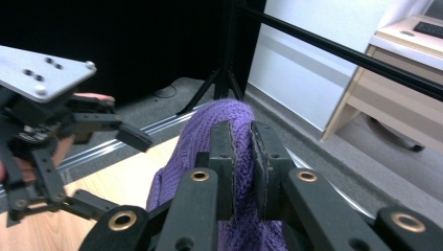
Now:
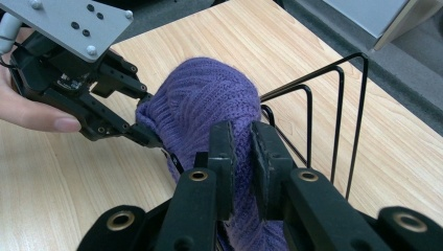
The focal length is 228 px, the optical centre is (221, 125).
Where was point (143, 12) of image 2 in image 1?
[127, 109]
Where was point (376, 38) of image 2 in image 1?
[322, 131]
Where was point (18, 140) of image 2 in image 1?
out of view
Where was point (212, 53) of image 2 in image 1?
hidden
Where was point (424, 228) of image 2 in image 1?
on the gripper
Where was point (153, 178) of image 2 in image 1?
out of view
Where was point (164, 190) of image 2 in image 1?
out of view
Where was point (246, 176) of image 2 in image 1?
moved
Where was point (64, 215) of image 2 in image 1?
out of view
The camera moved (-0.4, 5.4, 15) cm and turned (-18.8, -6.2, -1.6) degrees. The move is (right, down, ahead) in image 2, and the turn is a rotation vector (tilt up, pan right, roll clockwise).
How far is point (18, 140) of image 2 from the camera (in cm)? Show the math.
Match in image 1: out of view, so can't triangulate
Depth by eye ≈ 31.8 cm
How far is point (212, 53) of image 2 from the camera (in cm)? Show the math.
Match in image 1: hidden, so can't triangulate
Depth by eye ≈ 40.5 cm
